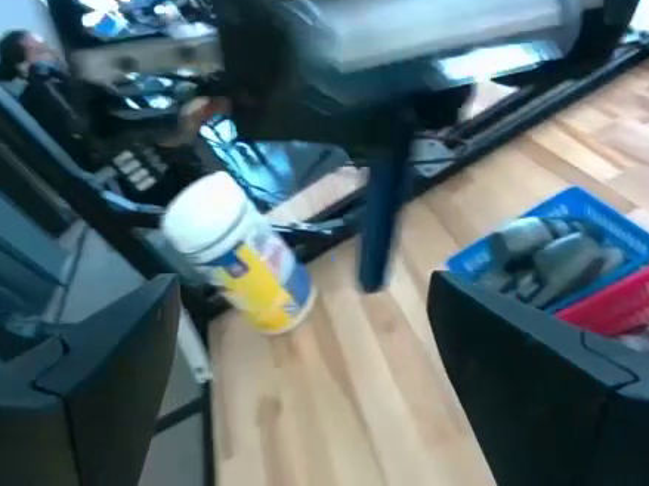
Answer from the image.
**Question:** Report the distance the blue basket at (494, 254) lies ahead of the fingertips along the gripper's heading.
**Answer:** Around 32.4 centimetres forward.

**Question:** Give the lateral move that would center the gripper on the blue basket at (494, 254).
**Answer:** About 20.6 centimetres right.

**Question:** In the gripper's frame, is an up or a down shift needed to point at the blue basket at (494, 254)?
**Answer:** It's down in the gripper's frame.

